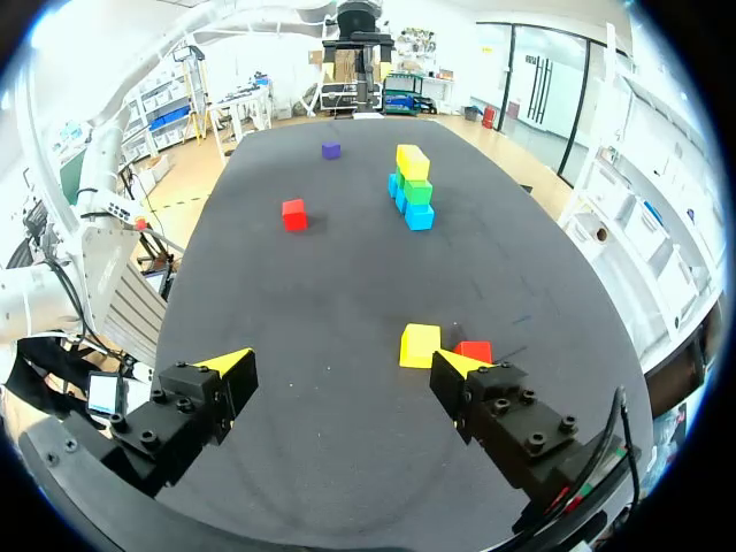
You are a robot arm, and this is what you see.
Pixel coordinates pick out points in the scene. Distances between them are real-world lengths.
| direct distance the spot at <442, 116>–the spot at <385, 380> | 472 cm |
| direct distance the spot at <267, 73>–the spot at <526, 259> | 430 cm |
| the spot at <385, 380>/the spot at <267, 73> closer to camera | the spot at <385, 380> |
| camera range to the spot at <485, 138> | 295 cm |
